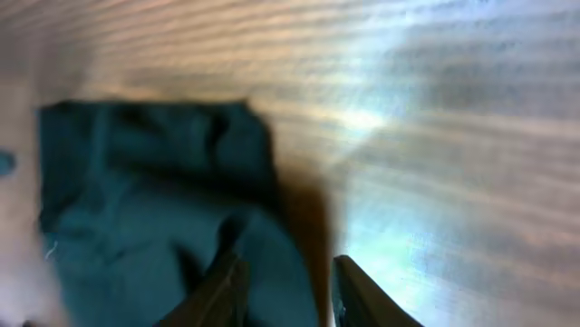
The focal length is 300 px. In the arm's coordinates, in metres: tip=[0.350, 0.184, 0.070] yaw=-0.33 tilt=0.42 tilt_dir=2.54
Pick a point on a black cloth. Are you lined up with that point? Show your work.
Black cloth: at (159, 185)
Going straight down, the gripper lands at: (343, 184)
Gap right in the image ≈ -0.097 m
Gap up in the image ≈ -0.004 m
Image right, in the arm's axes = (cos(yaw), sin(yaw)) = (cos(-0.33), sin(-0.33)) = (0.946, -0.324)
Image up, in the arm's axes = (-sin(yaw), cos(yaw)) = (0.324, 0.946)
Move = gap right · image right + gap up · image up = -0.097 · (0.946, -0.324) + (-0.004) · (0.324, 0.946) = (-0.093, 0.028) m
Goal = tip + move = (0.350, 0.184) + (-0.093, 0.028) = (0.257, 0.212) m
Length of the move = √((-0.093)² + 0.028²) = 0.097 m
Lined up (within 0.02 m)? 0.097 ≥ 0.02, so no
